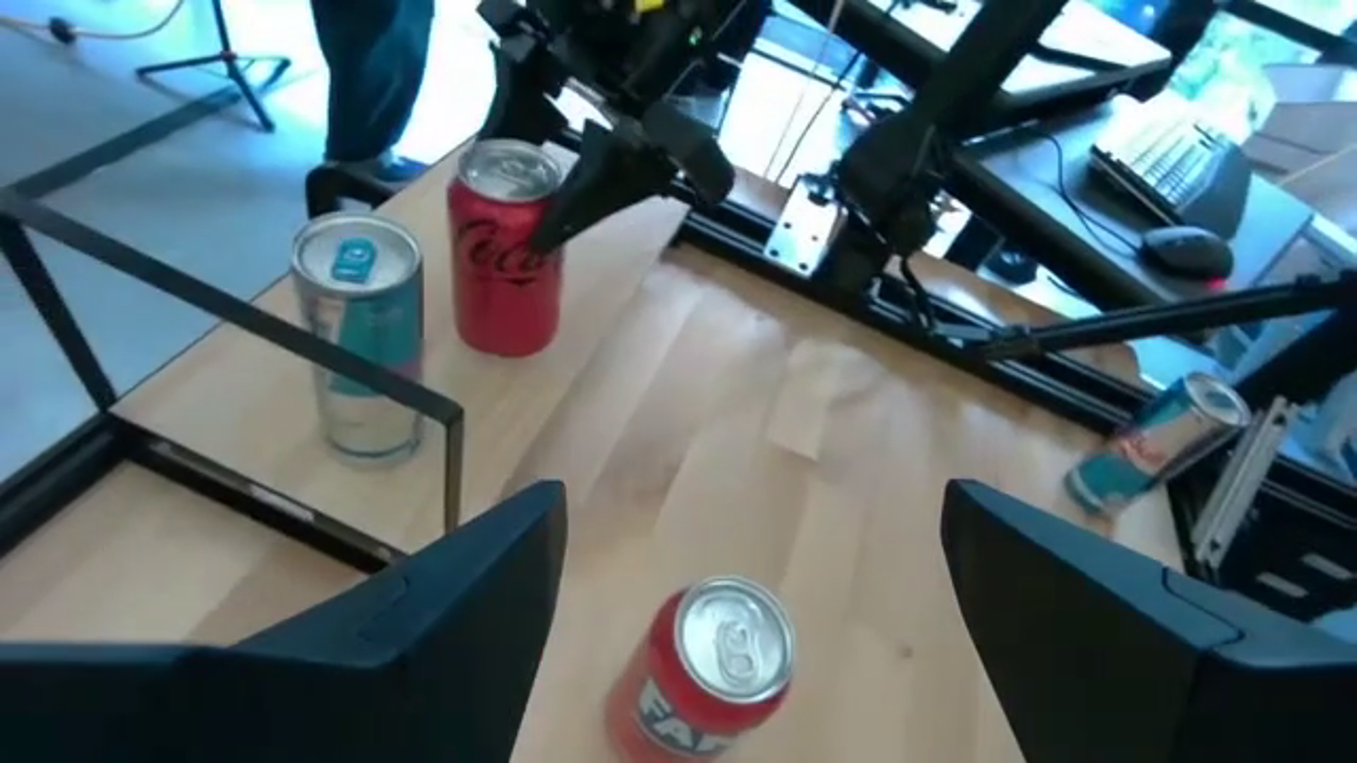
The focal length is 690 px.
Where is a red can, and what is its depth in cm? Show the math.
Pixel: (505, 276)
Edges: (504, 140), (504, 355)
Apparent span = 355 - 140 = 215 px
True span ≈ 13.1 cm
Distance = focal length · true span / apparent span = 690 · 13.1 / 215 = 42.0 cm
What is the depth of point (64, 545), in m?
0.35
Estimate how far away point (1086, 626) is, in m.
0.07
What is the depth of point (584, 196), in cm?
35.3
